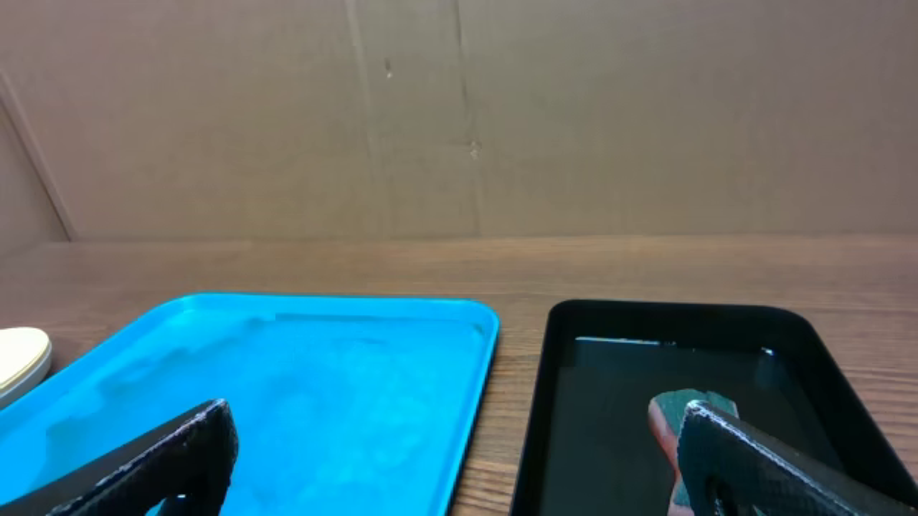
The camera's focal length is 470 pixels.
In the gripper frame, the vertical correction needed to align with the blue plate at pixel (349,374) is 0.195 m down.
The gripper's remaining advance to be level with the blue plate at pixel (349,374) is 0.257 m.
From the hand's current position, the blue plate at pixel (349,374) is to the left.
